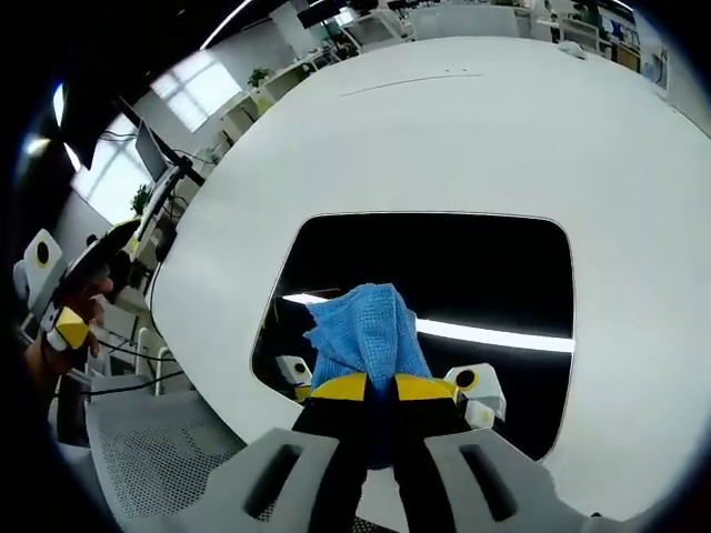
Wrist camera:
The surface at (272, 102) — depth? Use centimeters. I'd say 282.3 cm.
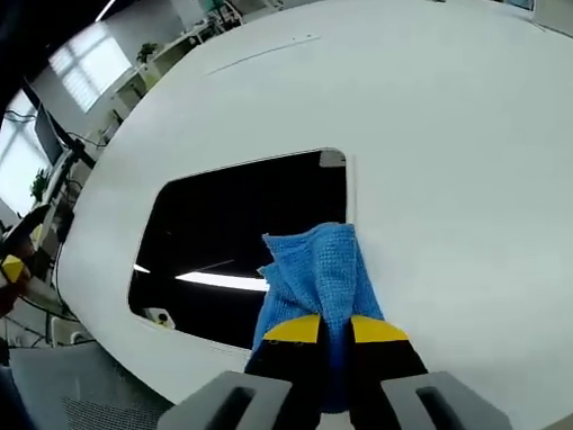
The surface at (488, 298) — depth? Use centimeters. I'd say 9.6 cm.
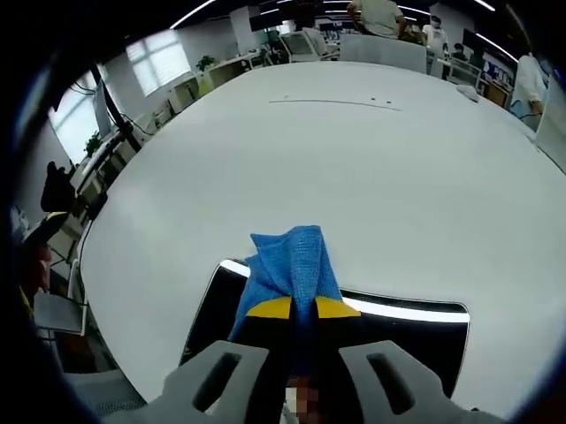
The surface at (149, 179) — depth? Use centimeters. I'd say 29.2 cm.
